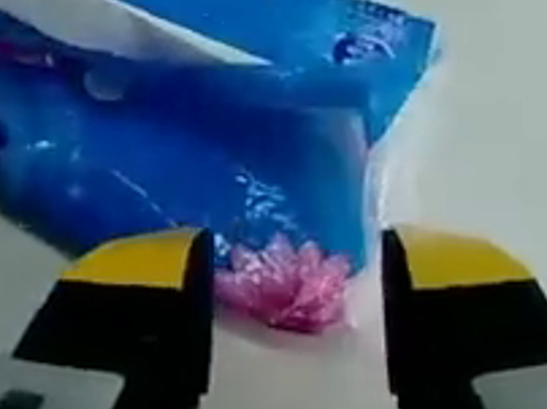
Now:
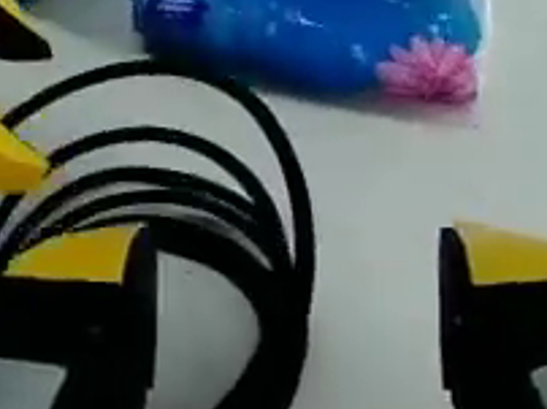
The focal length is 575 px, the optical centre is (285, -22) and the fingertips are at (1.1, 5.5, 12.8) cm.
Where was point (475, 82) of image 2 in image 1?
[346, 304]
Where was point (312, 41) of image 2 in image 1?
[128, 214]
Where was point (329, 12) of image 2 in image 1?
[162, 177]
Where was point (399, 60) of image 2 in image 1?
[244, 272]
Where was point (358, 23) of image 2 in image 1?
[200, 200]
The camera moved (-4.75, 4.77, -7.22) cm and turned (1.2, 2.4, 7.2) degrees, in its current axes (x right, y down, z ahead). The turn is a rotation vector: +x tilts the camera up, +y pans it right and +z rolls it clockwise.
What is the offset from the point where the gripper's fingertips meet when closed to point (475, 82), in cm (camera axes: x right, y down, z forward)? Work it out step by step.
In image 1: (346, 304)
Lens distortion: too large to triangulate
Depth by eye ≈ 20.0 cm
Right of the camera ≈ 6.9 cm
Down from the camera ≈ 3.8 cm
From the fingertips = (right, down, depth) - fingertips = (6.9, 3.8, 20.0) - (1.1, 5.5, 12.8) = (5.8, -1.7, 7.2) cm
If I closed now, would that point be between the fingertips? no
